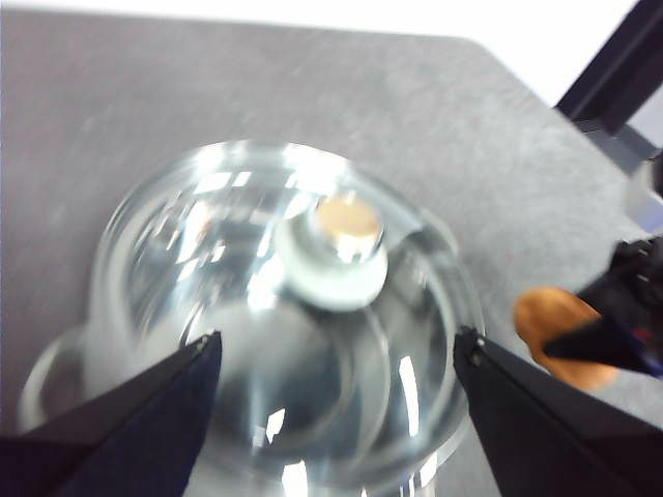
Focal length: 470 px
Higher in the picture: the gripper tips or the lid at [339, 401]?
In the picture, the gripper tips appear higher than the lid at [339, 401].
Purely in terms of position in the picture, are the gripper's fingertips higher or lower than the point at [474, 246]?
In the picture, the gripper's fingertips appear lower than the point at [474, 246].
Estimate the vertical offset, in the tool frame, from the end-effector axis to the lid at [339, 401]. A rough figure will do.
It's 7 inches down in the gripper's frame.
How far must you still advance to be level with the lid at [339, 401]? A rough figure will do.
Estimated 7 inches.
